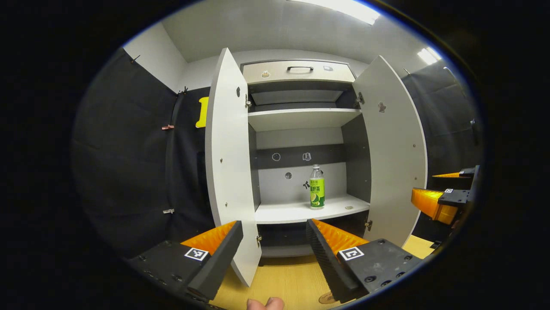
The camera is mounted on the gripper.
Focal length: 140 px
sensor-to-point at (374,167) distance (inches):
15.9
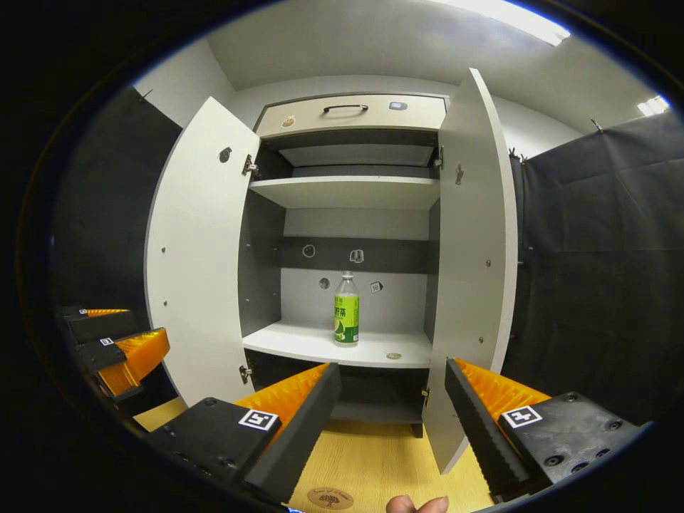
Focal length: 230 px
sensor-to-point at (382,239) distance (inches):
28.3
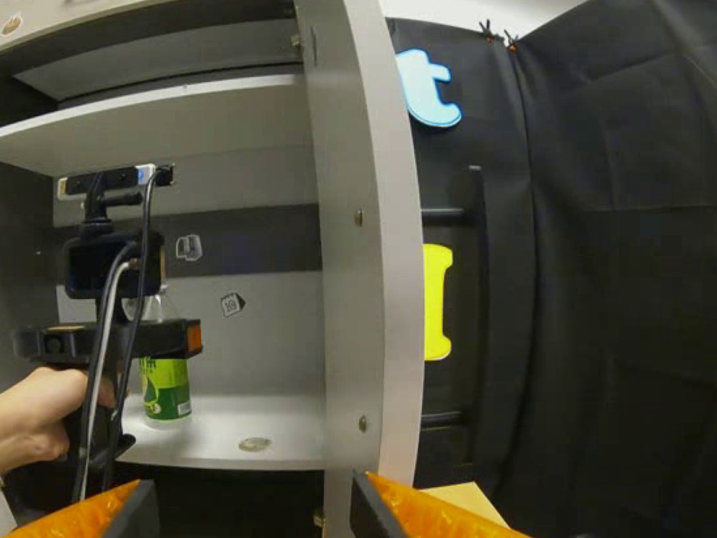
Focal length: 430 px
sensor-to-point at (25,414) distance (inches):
7.0
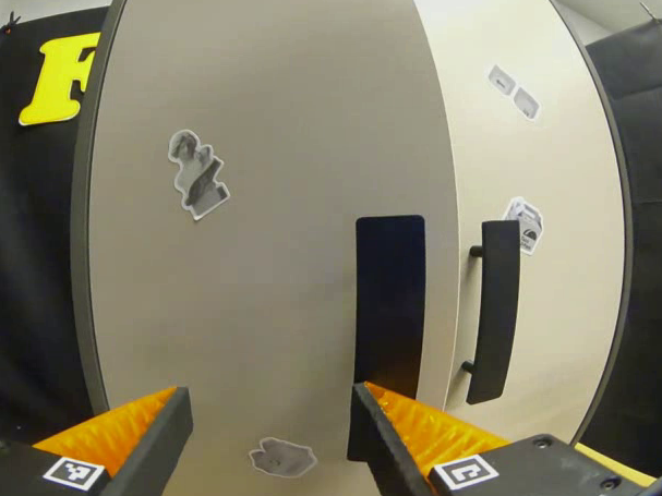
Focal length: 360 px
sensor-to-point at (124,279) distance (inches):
8.7
